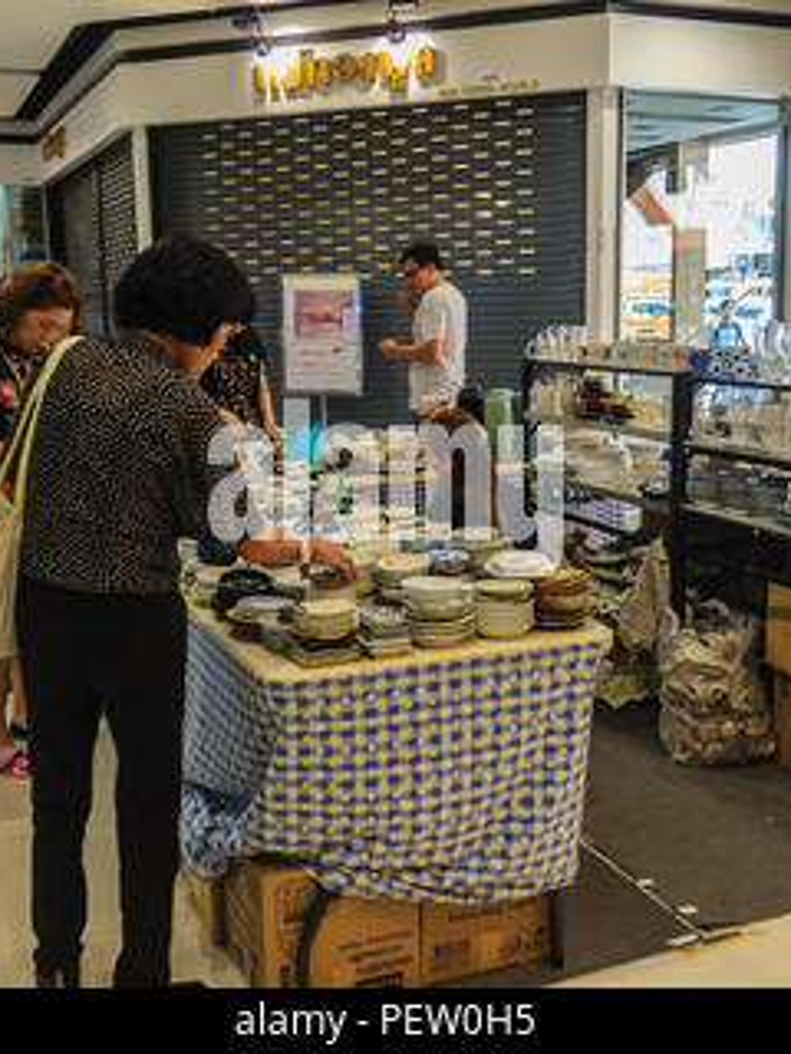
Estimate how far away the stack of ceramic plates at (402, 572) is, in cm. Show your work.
Edges: (375, 573), (428, 572)
Real size ~ 13.3 cm
Size in pixels = sqrt((428 - 375)**2 + (573 - 572)**2) = 53 px
Focal length ~ 1160 px
Distance from the camera = focal length * real size / size in pixels = 1160 * 13.3 / 53 = 291.1 cm
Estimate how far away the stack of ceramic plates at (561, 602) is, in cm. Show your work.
Edges: (561, 568), (560, 630)
Real size ~ 14.6 cm
Size in pixels = sqrt((561 - 560)**2 + (630 - 568)**2) = 62 px
Distance from the camera = focal length * real size / size in pixels = 1160 * 14.6 / 62 = 273.2 cm
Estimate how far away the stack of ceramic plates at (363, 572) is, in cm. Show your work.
Edges: (360, 549), (359, 602)
Real size ~ 13.6 cm
Size in pixels = sqrt((360 - 359)**2 + (602 - 549)**2) = 53 px
Distance from the camera = focal length * real size / size in pixels = 1160 * 13.6 / 53 = 297.7 cm
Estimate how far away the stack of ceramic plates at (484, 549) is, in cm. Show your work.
Edges: (452, 544), (513, 544)
Real size ~ 16.9 cm
Size in pixels = 513 - 452 = 61 px
Distance from the camera = focal length * real size / size in pixels = 1160 * 16.9 / 61 = 321.4 cm
